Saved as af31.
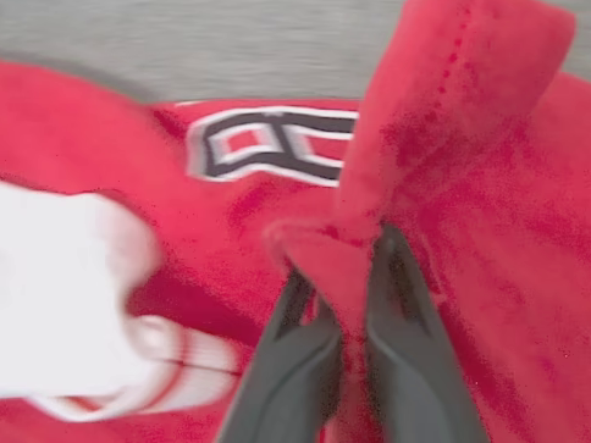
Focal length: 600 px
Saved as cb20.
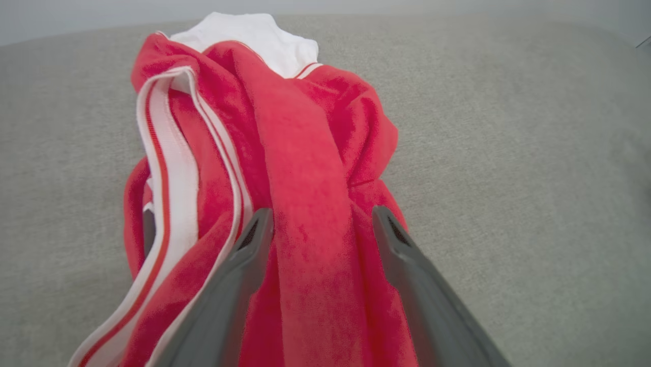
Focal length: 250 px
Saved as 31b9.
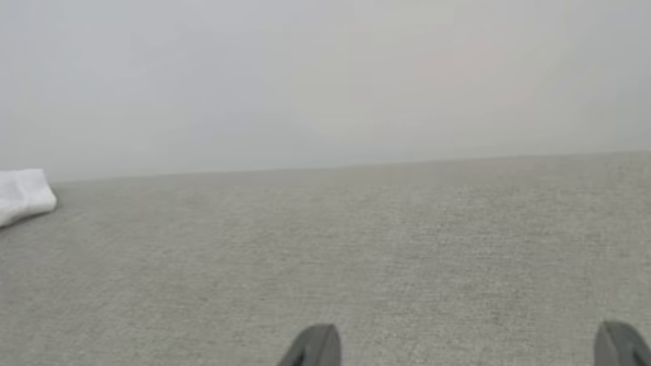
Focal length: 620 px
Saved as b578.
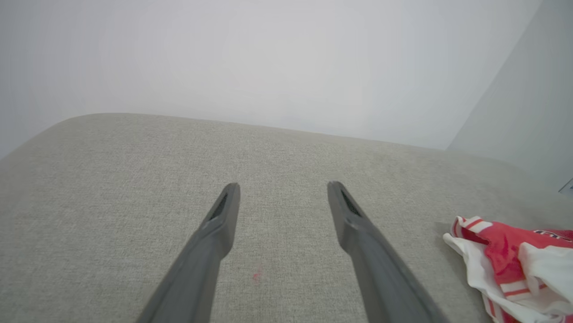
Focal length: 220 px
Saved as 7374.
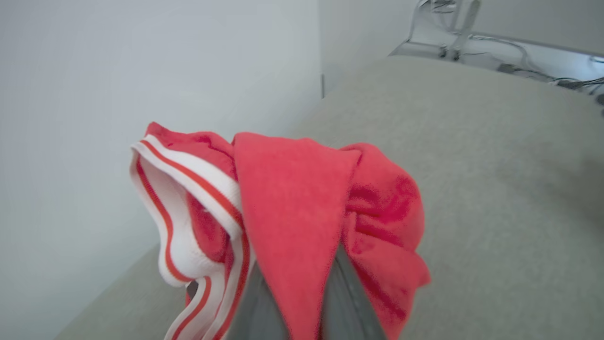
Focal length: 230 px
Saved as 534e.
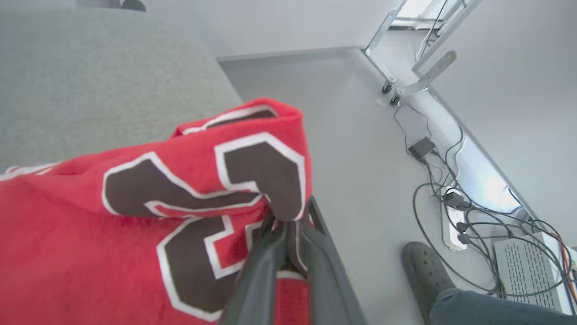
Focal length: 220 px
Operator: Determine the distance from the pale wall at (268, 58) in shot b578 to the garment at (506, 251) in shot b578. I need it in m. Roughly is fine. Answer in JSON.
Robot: {"estimate_m": 0.51}
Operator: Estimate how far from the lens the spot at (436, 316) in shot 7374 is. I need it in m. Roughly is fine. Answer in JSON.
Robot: {"estimate_m": 0.19}
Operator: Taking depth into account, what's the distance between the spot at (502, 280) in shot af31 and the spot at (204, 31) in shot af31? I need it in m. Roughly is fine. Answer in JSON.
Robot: {"estimate_m": 0.13}
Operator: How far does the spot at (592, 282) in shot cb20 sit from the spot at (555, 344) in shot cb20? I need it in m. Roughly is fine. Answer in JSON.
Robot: {"estimate_m": 0.06}
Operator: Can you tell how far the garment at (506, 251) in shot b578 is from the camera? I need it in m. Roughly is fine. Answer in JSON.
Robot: {"estimate_m": 0.21}
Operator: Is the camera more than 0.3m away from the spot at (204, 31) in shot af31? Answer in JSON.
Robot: {"estimate": false}
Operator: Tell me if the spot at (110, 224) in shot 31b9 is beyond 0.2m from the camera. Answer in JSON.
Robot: {"estimate": true}
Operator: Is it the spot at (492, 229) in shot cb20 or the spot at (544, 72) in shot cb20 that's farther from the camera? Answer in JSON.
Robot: {"estimate": "spot at (544, 72) in shot cb20"}
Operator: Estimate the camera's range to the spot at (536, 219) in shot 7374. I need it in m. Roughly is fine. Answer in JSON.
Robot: {"estimate_m": 0.23}
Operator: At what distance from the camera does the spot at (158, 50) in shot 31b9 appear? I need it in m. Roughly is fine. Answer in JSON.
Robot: {"estimate_m": 0.58}
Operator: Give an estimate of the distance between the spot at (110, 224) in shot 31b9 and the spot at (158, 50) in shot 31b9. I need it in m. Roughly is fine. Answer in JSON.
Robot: {"estimate_m": 0.24}
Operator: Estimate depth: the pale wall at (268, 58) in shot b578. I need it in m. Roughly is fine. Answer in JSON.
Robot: {"estimate_m": 0.52}
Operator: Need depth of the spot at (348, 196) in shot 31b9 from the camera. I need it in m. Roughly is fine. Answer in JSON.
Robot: {"estimate_m": 0.35}
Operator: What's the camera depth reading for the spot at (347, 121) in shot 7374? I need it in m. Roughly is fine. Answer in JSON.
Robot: {"estimate_m": 0.41}
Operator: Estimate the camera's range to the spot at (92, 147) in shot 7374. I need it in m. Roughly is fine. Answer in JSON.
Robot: {"estimate_m": 0.27}
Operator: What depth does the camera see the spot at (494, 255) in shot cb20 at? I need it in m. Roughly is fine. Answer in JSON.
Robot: {"estimate_m": 0.19}
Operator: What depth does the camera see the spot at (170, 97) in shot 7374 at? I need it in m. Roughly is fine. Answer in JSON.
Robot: {"estimate_m": 0.32}
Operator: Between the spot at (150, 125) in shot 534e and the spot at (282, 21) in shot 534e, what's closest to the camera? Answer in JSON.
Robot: {"estimate": "spot at (150, 125) in shot 534e"}
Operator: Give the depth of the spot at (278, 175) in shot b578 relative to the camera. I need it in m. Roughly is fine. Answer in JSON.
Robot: {"estimate_m": 0.30}
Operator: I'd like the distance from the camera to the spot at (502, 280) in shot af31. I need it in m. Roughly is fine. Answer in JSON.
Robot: {"estimate_m": 0.16}
